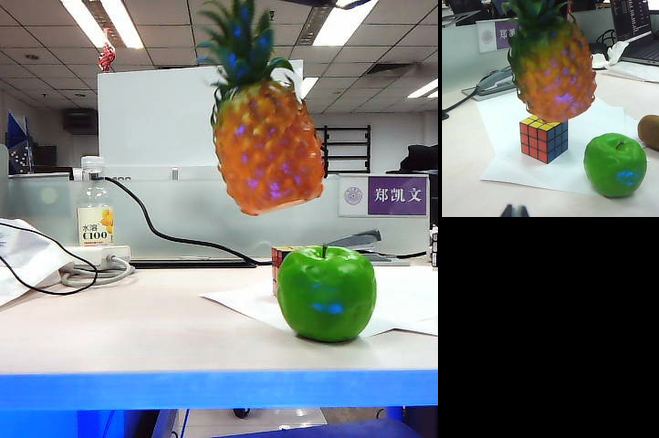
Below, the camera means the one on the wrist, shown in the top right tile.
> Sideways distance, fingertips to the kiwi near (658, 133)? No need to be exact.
19 cm right
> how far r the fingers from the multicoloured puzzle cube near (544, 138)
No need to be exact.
About 35 cm
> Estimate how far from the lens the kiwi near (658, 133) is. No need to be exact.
About 48 cm
